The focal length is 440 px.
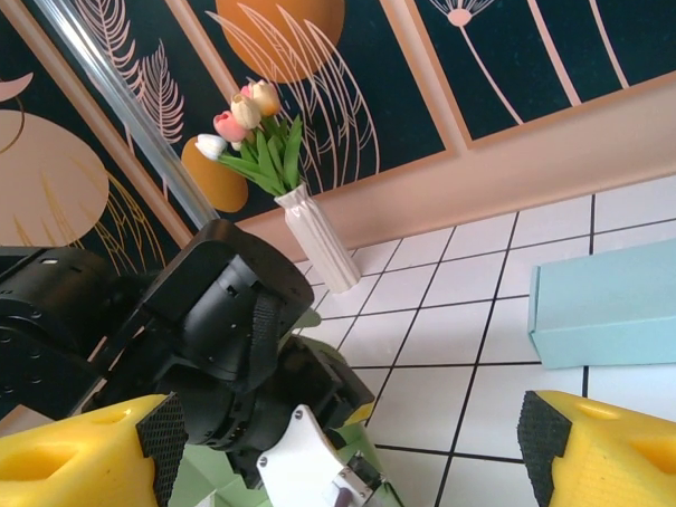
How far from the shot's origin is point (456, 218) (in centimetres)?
72.3

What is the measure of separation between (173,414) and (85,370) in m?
0.141

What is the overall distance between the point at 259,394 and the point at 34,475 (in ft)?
0.662

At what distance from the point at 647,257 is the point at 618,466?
39.7 centimetres

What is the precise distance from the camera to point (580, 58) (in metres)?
0.538

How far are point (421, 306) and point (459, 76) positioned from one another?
325mm

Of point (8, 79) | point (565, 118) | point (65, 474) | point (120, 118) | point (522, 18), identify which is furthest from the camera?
point (120, 118)

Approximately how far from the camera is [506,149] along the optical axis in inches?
25.21

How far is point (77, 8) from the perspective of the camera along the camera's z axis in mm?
851

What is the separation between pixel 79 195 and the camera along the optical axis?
83.1 centimetres

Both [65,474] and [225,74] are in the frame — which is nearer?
[65,474]

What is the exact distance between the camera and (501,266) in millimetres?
556

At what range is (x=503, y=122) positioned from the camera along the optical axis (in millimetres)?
622

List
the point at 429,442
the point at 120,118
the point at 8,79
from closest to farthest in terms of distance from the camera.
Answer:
the point at 429,442 < the point at 8,79 < the point at 120,118

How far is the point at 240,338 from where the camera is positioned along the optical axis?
0.219 metres

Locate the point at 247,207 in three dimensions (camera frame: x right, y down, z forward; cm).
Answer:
(-19.7, -10.1, 96.2)

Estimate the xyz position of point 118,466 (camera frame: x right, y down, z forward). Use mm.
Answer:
(-35, 34, 70)

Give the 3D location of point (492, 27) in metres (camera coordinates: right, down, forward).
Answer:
(0.198, -0.290, 0.561)

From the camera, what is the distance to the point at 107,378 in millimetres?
214

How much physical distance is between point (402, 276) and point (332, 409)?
0.389 metres

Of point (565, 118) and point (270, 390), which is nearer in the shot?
point (270, 390)

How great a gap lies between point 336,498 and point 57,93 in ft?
2.986

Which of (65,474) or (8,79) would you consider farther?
(8,79)
